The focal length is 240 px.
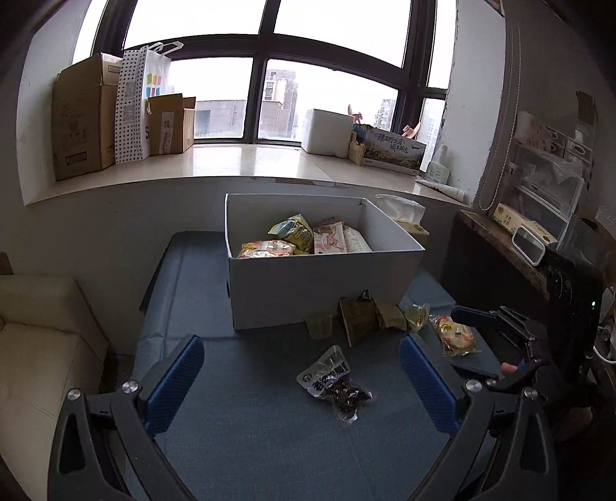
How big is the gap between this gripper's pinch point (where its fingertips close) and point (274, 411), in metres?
0.163

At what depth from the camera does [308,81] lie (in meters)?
0.807

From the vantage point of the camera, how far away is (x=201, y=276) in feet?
1.272

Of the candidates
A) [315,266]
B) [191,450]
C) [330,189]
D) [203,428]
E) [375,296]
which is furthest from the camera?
[330,189]

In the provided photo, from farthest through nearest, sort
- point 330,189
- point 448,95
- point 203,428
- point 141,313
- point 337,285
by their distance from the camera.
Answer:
1. point 448,95
2. point 141,313
3. point 330,189
4. point 337,285
5. point 203,428

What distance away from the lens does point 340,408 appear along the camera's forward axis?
0.767 ft

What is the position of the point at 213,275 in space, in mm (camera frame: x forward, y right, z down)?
(395, -160, 15)

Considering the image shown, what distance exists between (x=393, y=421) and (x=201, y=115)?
1.148 meters

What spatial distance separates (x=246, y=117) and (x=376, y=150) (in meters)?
0.554

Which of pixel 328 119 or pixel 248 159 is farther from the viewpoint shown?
pixel 328 119

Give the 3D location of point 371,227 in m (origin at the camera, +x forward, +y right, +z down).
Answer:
(0.470, 0.140, -0.081)

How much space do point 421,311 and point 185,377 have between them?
1.175 ft

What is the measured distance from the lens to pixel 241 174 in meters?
0.485

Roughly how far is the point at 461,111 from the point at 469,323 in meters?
0.898

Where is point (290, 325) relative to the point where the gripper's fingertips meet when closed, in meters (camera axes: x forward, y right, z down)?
(0.204, -0.019, 0.050)

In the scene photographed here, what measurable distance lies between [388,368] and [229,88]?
1.093 meters

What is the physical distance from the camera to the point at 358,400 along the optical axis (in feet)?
0.804

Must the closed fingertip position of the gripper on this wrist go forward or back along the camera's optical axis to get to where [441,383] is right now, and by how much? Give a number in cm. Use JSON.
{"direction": "back", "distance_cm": 6.1}

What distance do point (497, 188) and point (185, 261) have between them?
3.245ft

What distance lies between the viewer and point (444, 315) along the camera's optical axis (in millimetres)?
373

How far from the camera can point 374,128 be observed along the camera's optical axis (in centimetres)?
73.7

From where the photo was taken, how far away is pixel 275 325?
12.91 inches

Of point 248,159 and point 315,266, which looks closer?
point 315,266

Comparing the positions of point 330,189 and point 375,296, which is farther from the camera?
point 330,189

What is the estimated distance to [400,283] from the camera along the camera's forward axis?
36.1 cm

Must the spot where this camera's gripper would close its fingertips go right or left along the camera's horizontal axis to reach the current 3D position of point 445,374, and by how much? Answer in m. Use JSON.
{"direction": "right", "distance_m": 0.055}

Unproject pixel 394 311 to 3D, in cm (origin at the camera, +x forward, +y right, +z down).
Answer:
(35.2, 14.3, 7.0)
